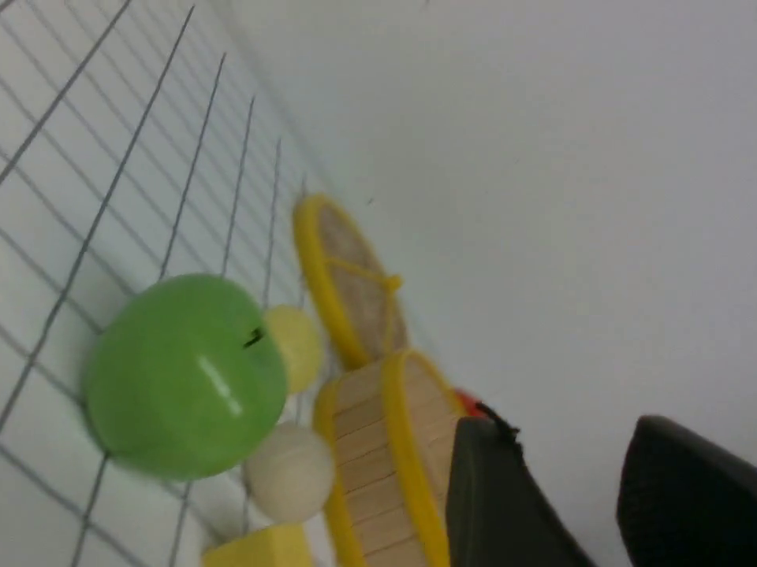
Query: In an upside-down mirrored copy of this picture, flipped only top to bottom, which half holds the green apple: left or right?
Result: left
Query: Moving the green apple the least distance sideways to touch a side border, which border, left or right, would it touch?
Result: left
